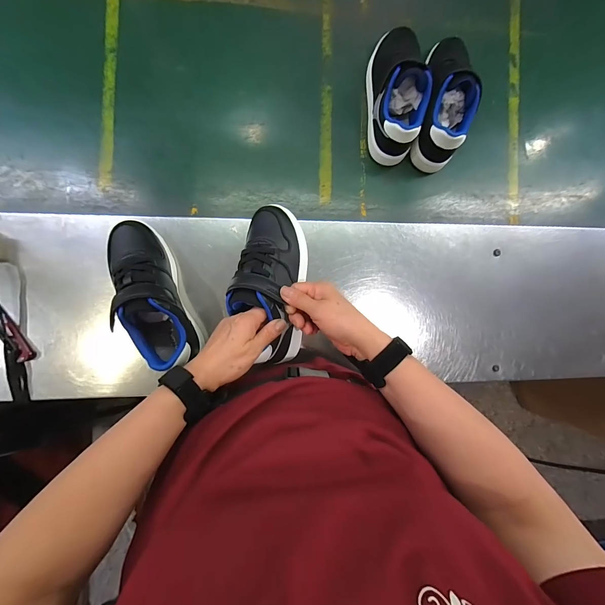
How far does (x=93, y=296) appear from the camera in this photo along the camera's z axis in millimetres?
426

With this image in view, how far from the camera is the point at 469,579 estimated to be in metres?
0.162

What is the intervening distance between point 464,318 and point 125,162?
61.5 centimetres

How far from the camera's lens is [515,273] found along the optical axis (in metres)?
0.508

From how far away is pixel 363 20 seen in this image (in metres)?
0.508

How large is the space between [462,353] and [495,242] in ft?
0.656

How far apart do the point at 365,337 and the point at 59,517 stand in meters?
0.293

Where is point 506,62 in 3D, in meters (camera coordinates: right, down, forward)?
(0.377, -0.442, 0.538)

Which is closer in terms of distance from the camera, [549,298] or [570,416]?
[549,298]

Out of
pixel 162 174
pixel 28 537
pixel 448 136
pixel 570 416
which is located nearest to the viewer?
pixel 28 537

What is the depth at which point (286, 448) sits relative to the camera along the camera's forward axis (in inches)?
9.61

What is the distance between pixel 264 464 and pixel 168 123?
54.4cm

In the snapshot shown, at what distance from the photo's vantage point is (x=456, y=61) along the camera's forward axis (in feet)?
1.603

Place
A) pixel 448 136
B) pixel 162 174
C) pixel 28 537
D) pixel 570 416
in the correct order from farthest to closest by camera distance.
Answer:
1. pixel 570 416
2. pixel 162 174
3. pixel 448 136
4. pixel 28 537

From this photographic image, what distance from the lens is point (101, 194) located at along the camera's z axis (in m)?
0.457

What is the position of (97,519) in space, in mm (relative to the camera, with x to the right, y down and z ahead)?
(-159, 168, 227)

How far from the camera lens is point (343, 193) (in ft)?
1.644

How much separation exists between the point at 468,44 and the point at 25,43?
70.3cm

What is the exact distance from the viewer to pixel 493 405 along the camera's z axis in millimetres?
1240

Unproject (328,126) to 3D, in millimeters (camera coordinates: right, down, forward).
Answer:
(44, -301, 501)

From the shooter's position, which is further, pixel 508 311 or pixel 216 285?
pixel 508 311

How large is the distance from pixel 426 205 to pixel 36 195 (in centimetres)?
63.1
